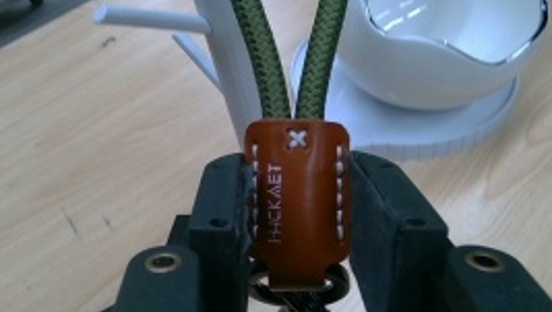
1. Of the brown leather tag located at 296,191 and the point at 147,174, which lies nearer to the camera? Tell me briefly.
The brown leather tag located at 296,191 is the nearer one.
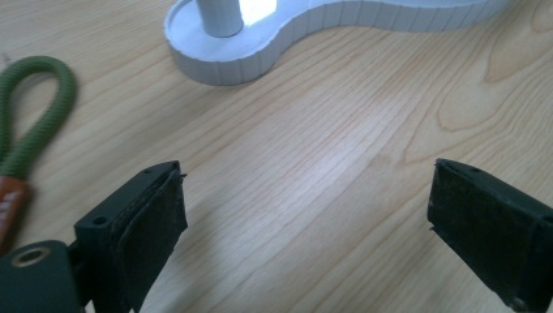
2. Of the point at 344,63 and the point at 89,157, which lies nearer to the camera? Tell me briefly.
The point at 89,157 is the nearer one.
